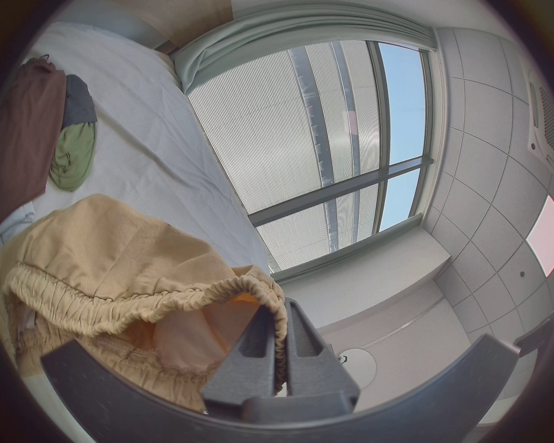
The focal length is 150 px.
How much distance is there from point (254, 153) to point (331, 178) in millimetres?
842

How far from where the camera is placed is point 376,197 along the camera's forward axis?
170.6 centimetres

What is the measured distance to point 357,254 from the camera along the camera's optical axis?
204.2 cm

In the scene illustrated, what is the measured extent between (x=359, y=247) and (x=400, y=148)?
1427 mm

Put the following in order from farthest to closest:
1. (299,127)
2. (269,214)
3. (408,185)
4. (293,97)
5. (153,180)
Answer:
(408,185)
(269,214)
(299,127)
(293,97)
(153,180)

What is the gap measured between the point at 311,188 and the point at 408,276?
1.857 metres

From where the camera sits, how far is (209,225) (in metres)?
0.645

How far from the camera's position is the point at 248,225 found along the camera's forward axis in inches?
51.66

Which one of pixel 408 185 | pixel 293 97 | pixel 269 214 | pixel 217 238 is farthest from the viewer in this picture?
pixel 408 185

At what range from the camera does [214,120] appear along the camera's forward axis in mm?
930

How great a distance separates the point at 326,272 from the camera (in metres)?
2.021

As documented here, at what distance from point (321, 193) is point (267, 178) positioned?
22.67 inches

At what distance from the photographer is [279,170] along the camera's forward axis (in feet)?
4.366

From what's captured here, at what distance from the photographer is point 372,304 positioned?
5.110 feet

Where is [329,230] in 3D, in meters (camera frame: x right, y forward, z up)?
(0.660, 1.826, -0.105)

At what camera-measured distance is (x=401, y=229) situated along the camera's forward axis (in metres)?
1.995

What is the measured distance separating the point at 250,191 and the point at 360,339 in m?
2.629

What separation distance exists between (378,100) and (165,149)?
1.752 m

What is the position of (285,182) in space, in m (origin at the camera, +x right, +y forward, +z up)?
(0.083, 1.421, 0.383)

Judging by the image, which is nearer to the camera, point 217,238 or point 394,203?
point 217,238

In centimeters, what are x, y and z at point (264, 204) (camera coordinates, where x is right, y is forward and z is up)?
(-12.5, 153.7, 18.5)

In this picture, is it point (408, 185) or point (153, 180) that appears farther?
point (408, 185)

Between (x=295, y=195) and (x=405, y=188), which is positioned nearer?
(x=295, y=195)
